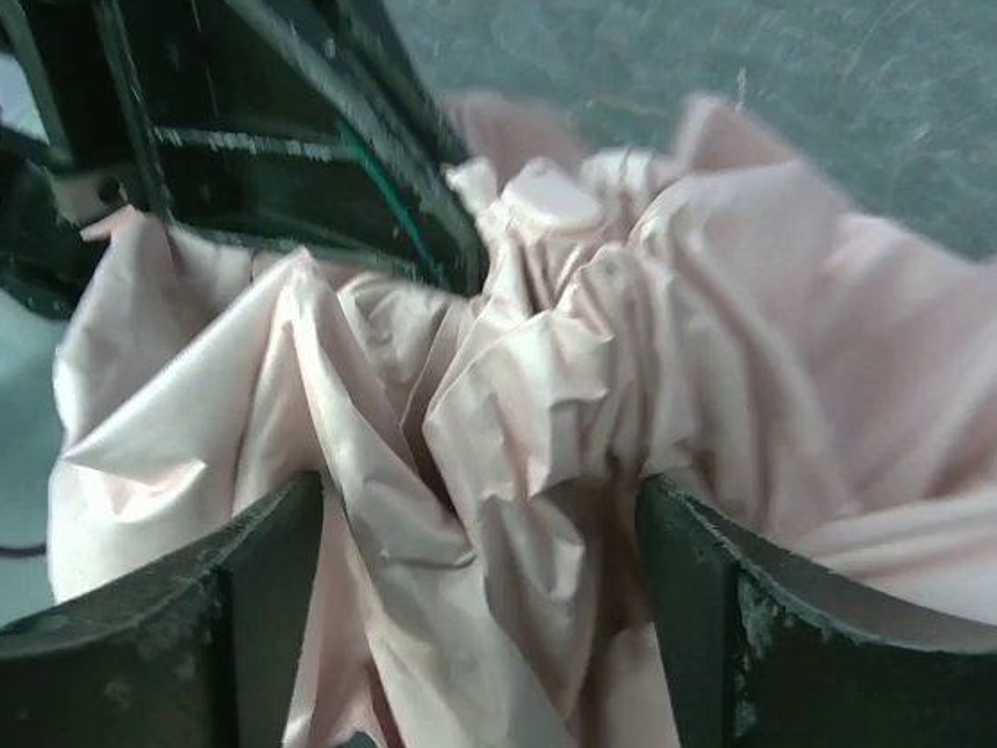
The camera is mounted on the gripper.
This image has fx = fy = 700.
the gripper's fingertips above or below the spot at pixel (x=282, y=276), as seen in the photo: below
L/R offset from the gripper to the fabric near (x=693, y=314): 39 millimetres right
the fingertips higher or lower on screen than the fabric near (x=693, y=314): lower
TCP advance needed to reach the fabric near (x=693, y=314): 12 millimetres
